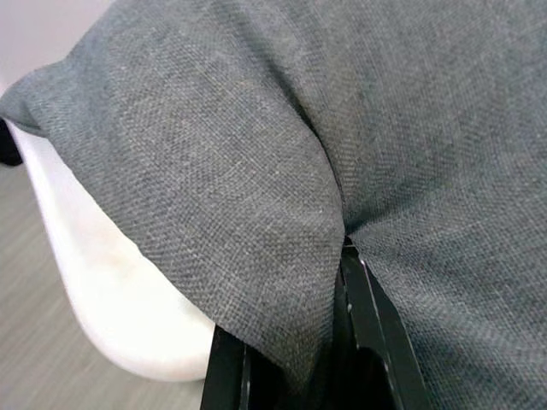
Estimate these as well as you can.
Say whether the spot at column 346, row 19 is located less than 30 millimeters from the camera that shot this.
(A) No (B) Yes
A
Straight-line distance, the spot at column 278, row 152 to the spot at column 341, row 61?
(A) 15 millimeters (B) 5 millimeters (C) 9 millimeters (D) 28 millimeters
D
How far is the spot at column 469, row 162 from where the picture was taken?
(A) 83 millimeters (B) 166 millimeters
A
